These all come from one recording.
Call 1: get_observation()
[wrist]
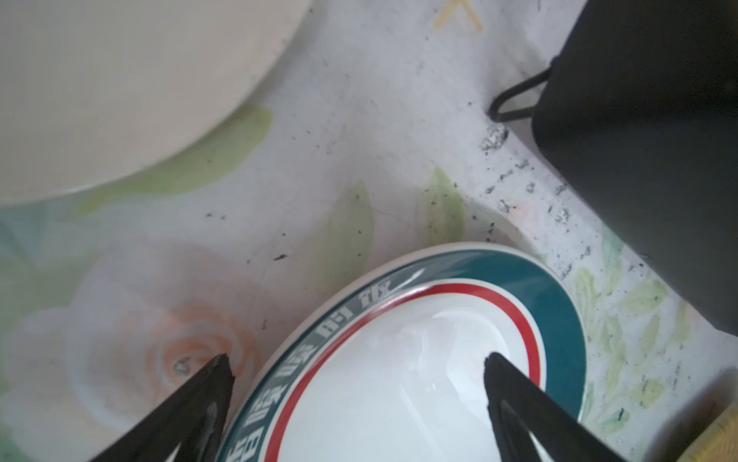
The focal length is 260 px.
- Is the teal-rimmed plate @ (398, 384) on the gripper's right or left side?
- Right.
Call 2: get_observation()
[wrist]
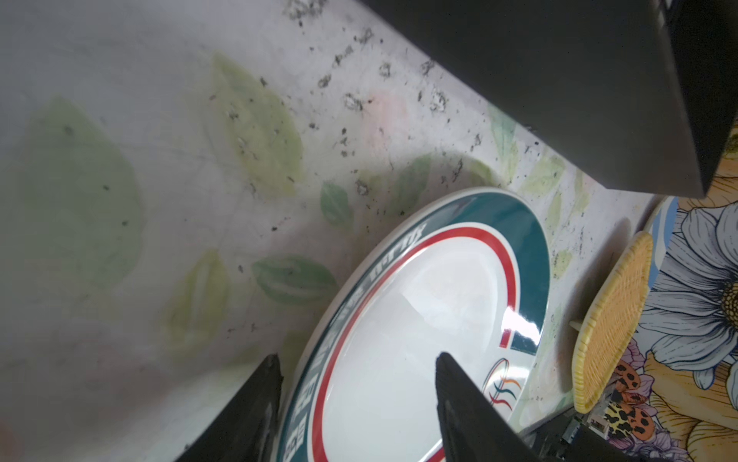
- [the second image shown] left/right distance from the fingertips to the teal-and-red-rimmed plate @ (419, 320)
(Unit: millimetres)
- Right: 34 millimeters.
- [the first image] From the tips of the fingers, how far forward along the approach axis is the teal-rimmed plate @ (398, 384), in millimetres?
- 20 millimeters.
